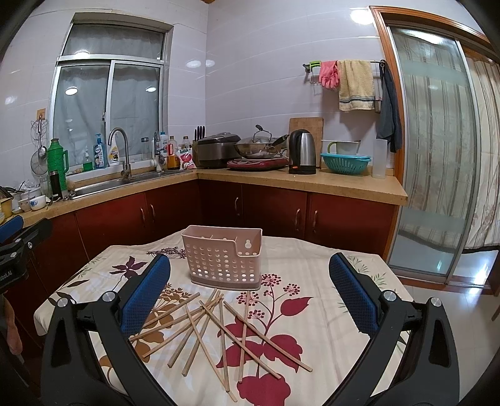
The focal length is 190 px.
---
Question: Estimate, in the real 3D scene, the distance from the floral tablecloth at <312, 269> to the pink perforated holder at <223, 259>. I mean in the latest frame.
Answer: The distance of the floral tablecloth at <312, 269> from the pink perforated holder at <223, 259> is about 266 millimeters.

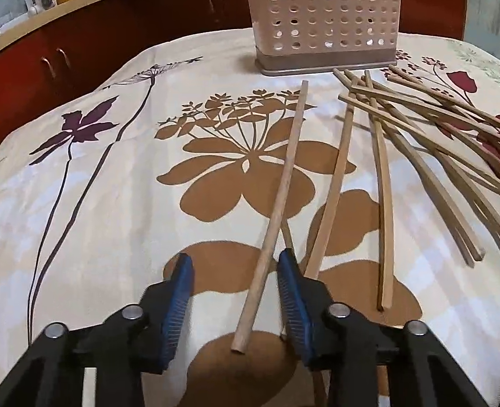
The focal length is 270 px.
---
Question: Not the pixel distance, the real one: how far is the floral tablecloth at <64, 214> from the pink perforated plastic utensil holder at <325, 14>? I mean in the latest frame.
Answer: A straight line from the floral tablecloth at <64, 214> to the pink perforated plastic utensil holder at <325, 14> would be 307 millimeters long.

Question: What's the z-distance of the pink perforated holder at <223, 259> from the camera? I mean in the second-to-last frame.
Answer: Seen from the camera, the pink perforated holder at <223, 259> lies at a depth of 423 millimeters.

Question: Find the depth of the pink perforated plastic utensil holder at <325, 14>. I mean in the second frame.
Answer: The image puts the pink perforated plastic utensil holder at <325, 14> at a depth of 223 millimeters.

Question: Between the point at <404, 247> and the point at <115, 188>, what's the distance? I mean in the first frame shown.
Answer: In the real scene, the point at <404, 247> and the point at <115, 188> are separated by 2039 millimeters, point to point.

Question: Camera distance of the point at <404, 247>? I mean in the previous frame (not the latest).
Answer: Along the camera's viewing axis, the point at <404, 247> is 1187 millimeters out.

